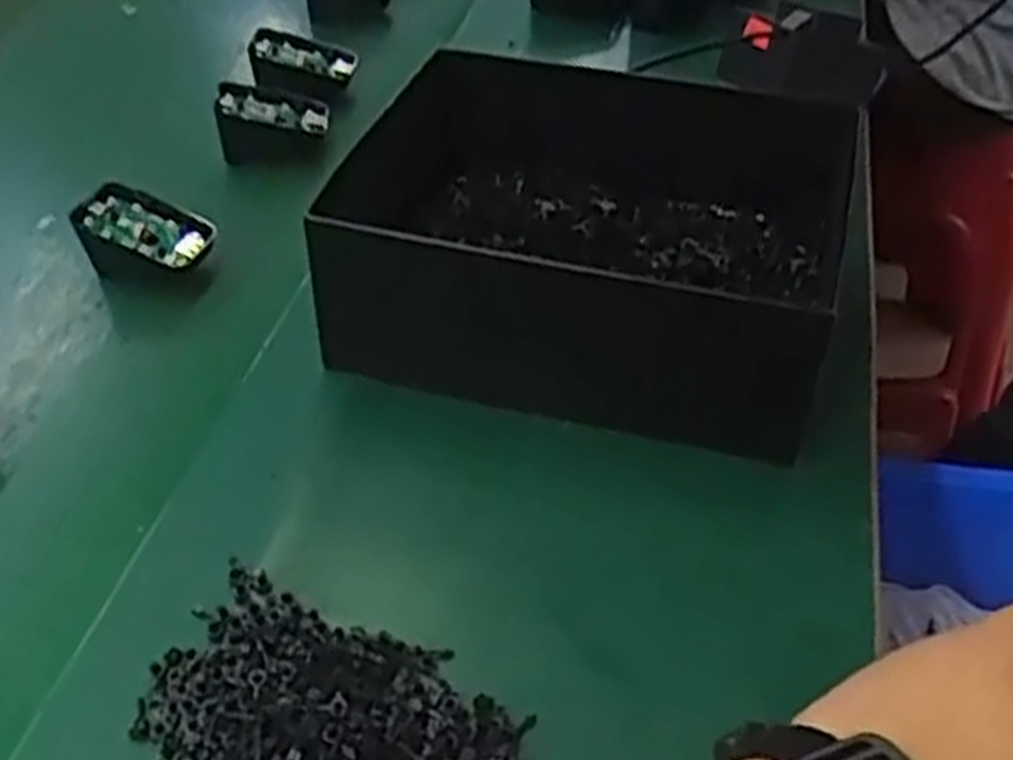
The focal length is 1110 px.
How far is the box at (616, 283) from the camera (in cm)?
55.8
